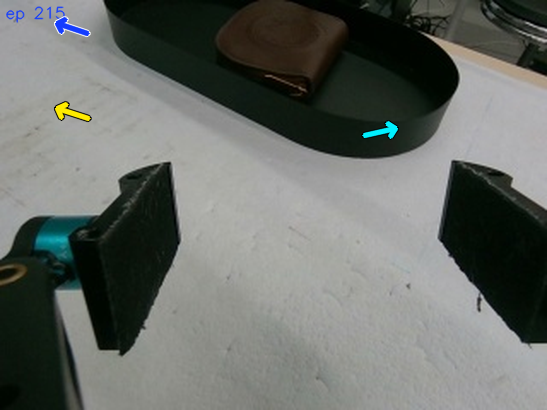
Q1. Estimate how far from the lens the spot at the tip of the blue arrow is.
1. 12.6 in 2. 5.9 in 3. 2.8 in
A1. 1

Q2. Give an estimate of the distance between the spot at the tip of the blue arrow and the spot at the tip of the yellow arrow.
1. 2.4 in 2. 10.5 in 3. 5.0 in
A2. 3

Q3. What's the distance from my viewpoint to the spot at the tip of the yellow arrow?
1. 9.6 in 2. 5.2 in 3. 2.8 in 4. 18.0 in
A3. 1

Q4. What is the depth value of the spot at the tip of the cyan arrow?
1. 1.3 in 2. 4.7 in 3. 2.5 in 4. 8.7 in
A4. 4

